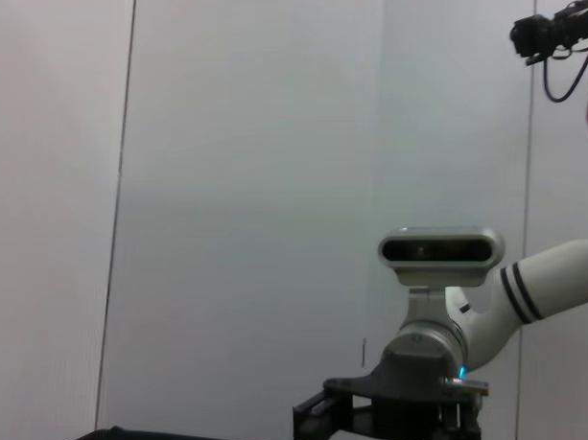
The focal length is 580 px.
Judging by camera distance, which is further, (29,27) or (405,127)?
(405,127)

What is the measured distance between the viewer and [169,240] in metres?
0.94

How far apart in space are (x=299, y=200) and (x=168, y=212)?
214mm

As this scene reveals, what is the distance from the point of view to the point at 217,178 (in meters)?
0.95

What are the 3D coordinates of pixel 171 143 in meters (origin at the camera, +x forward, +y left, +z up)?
(0.954, 0.200, 0.125)

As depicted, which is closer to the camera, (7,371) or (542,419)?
(7,371)

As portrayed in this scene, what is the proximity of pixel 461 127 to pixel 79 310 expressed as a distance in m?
0.65

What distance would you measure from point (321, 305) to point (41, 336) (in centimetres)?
40.6

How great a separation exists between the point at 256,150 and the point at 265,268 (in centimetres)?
19.1

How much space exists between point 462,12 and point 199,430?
0.78 meters

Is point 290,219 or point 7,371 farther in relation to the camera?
point 290,219

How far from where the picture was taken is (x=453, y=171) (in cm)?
92.2

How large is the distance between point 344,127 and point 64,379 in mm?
563

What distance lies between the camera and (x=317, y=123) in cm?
94.0

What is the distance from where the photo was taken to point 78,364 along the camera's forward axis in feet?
2.85

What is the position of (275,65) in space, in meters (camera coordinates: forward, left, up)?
(0.950, 0.030, 0.250)

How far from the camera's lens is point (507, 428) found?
89.2 cm

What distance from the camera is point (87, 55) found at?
2.788 ft

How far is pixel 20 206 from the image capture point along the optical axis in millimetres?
718

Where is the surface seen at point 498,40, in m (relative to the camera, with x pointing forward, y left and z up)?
(0.932, -0.320, 0.282)

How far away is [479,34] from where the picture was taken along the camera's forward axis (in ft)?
3.06
